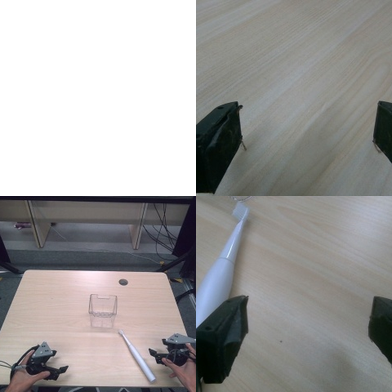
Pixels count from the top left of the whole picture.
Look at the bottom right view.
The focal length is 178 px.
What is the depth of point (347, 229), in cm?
19.8
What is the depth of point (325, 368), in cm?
12.9
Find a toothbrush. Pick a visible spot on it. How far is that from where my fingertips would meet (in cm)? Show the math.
Where the fingertips would meet: pixel (306, 307), depth ≈ 11.2 cm
Toothbrush: pixel (215, 285), depth ≈ 14.7 cm
Ahead = object depth - fingertip depth = 14.7 - 11.2 = 3.5 cm
Right of the fingertips ≈ -7.2 cm
Down from the fingertips ≈ -1.6 cm
Straight-line distance = √(ahead² + right² + down²) = √(3.5² + (-7.2)² + (-1.6)²) = 8.2 cm
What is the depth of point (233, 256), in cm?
17.0
